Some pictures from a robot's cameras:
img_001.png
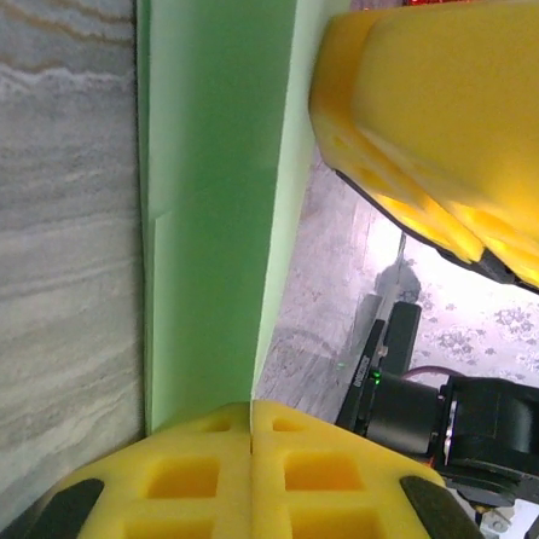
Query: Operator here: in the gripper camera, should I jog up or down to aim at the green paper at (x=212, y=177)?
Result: up
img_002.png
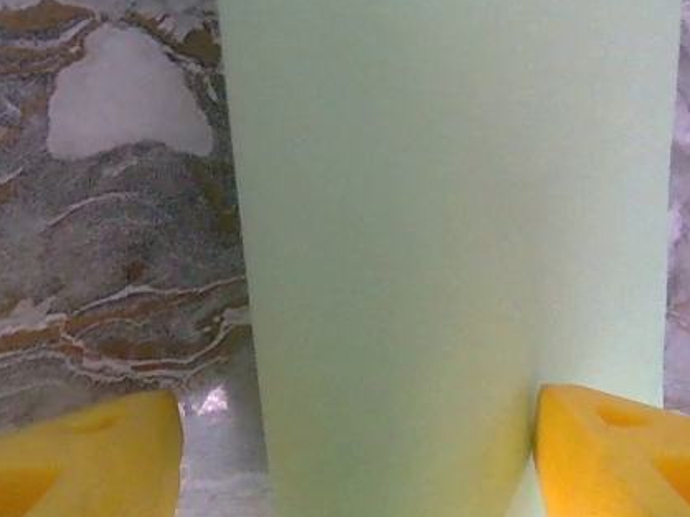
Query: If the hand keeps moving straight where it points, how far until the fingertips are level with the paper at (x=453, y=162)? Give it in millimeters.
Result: around 19 mm
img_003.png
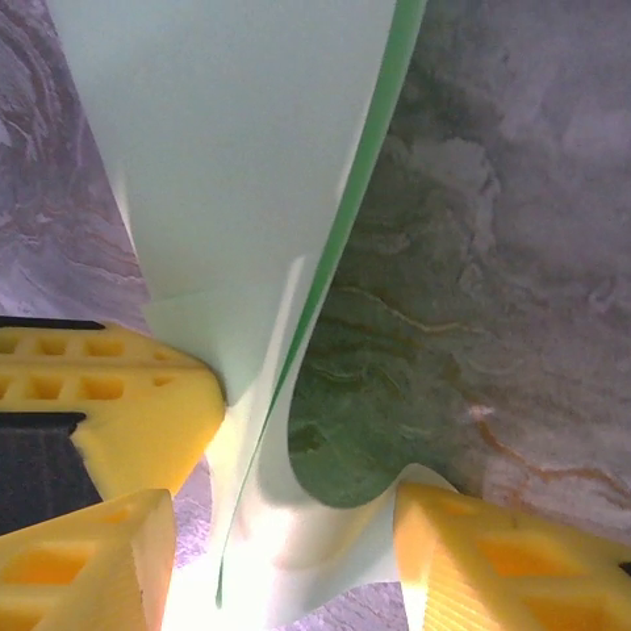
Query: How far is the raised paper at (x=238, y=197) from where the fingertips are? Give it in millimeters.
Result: around 61 mm
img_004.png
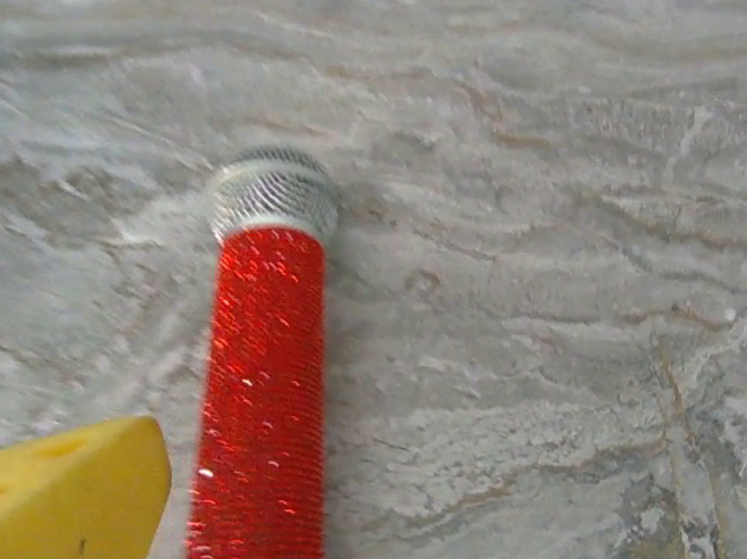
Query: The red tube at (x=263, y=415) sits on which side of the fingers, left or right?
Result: left
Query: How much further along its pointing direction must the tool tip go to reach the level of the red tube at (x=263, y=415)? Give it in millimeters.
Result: around 74 mm
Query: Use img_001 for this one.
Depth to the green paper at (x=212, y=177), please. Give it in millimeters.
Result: around 67 mm
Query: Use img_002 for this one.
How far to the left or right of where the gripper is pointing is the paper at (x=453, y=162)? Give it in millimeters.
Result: 14 mm to the right
